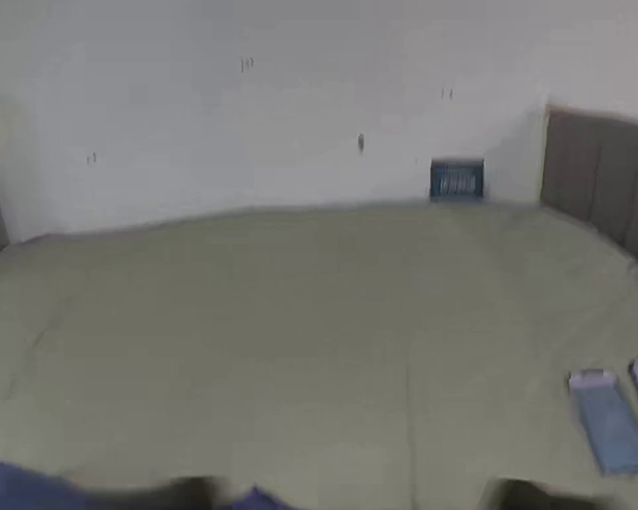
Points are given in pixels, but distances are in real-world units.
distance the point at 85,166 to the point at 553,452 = 153.3 cm.
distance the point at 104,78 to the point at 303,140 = 75.2 cm.
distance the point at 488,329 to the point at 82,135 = 141.5 cm.
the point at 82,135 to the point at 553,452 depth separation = 86.6 cm.
